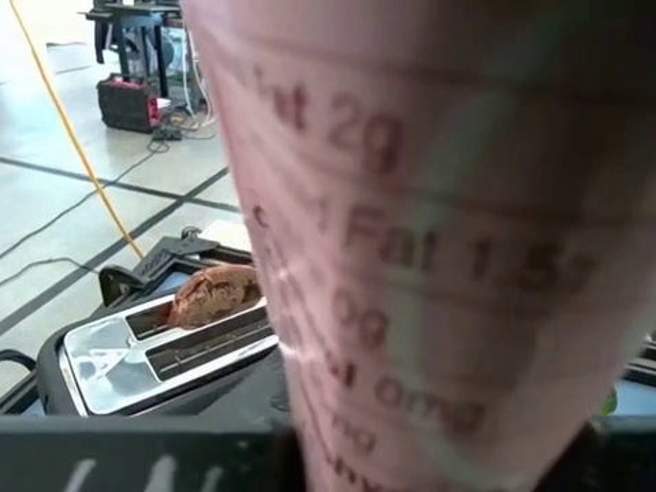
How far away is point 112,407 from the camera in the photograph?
0.27 m

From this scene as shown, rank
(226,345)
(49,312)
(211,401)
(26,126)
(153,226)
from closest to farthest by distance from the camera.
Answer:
1. (211,401)
2. (226,345)
3. (49,312)
4. (153,226)
5. (26,126)

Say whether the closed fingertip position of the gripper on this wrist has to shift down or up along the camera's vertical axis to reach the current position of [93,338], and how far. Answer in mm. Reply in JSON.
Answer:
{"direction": "down", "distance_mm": 46}

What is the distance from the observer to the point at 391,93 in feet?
0.14

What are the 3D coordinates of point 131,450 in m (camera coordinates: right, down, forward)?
(-0.015, 0.016, 0.034)

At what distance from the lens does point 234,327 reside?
0.34 meters

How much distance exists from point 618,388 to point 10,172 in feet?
11.43

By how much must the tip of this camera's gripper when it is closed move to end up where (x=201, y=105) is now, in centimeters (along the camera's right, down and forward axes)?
(-119.7, -133.4, 402.8)

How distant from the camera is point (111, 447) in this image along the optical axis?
0.03 m

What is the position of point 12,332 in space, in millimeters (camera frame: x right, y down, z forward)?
(-1236, 340, 1699)

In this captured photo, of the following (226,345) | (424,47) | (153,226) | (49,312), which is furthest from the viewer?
(153,226)

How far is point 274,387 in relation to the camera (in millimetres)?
65

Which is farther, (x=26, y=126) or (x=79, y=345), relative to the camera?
(x=26, y=126)

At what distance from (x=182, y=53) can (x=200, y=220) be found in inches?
88.84

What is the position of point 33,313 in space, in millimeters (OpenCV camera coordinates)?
(-1220, 280, 1797)

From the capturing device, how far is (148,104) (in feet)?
11.82

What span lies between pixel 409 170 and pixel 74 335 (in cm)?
33.9

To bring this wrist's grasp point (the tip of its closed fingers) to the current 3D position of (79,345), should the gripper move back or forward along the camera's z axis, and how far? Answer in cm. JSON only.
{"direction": "forward", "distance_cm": 19.7}

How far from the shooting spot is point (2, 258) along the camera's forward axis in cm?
209.5

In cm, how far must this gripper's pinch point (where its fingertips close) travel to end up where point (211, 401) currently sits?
21.2

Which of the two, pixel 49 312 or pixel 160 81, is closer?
pixel 49 312

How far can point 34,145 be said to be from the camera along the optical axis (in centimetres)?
331.7

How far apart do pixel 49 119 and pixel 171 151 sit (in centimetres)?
135.9

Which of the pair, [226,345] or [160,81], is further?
[160,81]

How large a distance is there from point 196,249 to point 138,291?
13.0 centimetres

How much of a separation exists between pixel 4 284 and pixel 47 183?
1.11 m

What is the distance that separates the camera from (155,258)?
2.275 feet
